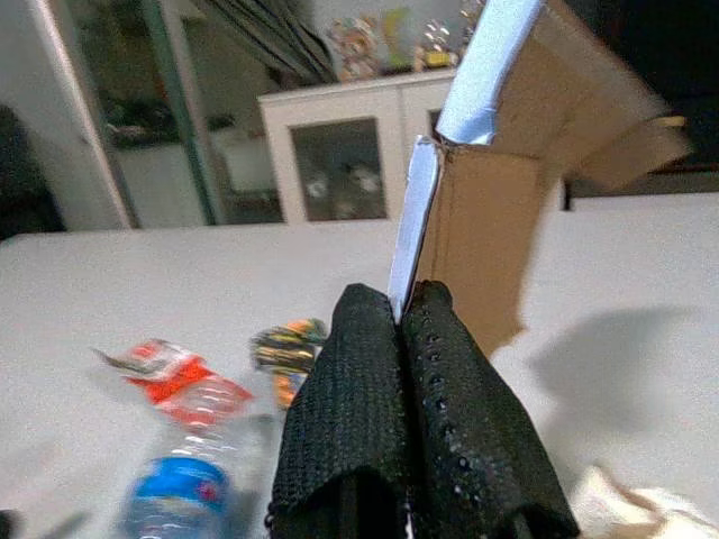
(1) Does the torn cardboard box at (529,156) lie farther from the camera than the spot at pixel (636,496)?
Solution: No
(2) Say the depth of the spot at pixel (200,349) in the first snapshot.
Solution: The spot at pixel (200,349) in the first snapshot lies at roughly 16.9 inches from the camera.
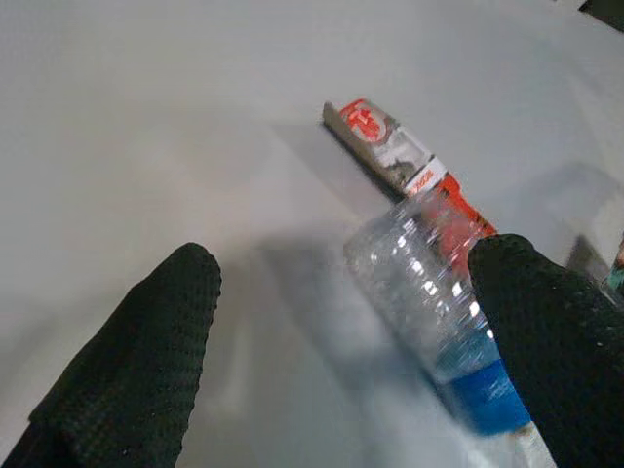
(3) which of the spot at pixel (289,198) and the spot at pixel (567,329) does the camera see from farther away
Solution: As for the spot at pixel (289,198) and the spot at pixel (567,329), the farther away is the spot at pixel (289,198).
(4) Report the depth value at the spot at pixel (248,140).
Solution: The z-distance from the camera to the spot at pixel (248,140) is 7.9 inches.
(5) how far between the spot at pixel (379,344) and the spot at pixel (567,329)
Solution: The distance separating the spot at pixel (379,344) and the spot at pixel (567,329) is roughly 4.5 inches.
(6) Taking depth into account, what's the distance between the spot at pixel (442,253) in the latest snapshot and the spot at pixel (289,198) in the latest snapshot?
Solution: Straight-line distance, the spot at pixel (442,253) in the latest snapshot to the spot at pixel (289,198) in the latest snapshot: 3.0 inches.
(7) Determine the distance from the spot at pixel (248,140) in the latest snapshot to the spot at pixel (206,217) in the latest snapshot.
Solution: From the spot at pixel (248,140) in the latest snapshot to the spot at pixel (206,217) in the latest snapshot it is 2.1 inches.
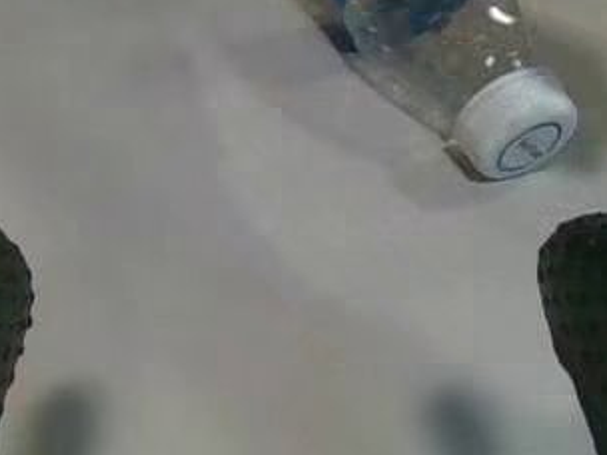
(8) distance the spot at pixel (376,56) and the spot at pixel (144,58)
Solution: distance from the spot at pixel (376,56) to the spot at pixel (144,58) is roughly 2.9 inches
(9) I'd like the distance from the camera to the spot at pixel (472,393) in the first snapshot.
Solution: The distance between the lens and the spot at pixel (472,393) in the first snapshot is 2.5 inches.
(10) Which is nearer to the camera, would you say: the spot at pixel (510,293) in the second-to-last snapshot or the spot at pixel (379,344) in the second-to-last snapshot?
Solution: Comparing the spot at pixel (510,293) in the second-to-last snapshot with the spot at pixel (379,344) in the second-to-last snapshot, the nearer to the camera is the spot at pixel (510,293) in the second-to-last snapshot.
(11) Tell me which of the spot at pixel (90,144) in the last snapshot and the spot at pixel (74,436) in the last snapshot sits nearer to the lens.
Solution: The spot at pixel (90,144) in the last snapshot and the spot at pixel (74,436) in the last snapshot differ in depth, and the closer of them is the spot at pixel (74,436) in the last snapshot.
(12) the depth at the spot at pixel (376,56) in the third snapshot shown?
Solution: Measured from the camera, the spot at pixel (376,56) in the third snapshot shown is 9.7 inches away.
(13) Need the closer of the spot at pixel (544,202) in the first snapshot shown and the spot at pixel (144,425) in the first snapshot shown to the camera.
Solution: Between the spot at pixel (544,202) in the first snapshot shown and the spot at pixel (144,425) in the first snapshot shown, the one closer to the camera is the spot at pixel (544,202) in the first snapshot shown.
